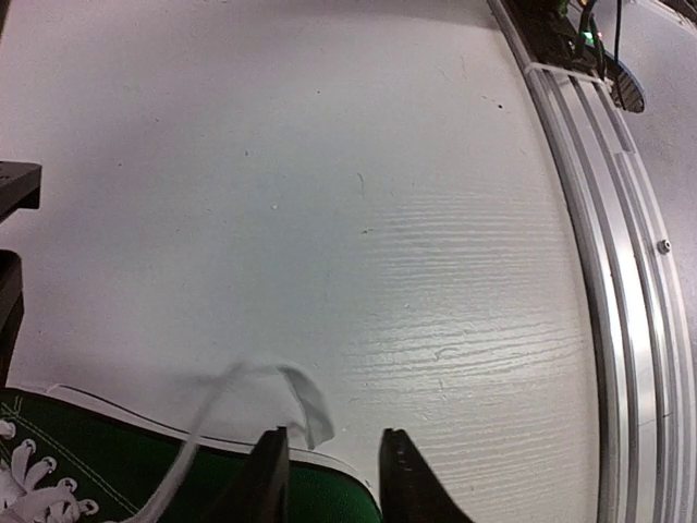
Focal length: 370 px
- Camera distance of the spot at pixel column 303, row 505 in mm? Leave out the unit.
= 125
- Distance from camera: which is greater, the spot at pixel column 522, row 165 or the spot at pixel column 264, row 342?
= spot at pixel column 522, row 165
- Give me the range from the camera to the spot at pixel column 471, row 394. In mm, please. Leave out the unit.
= 182
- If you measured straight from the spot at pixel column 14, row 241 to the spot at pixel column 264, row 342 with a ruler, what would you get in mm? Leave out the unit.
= 199
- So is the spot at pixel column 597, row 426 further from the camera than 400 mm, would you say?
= No
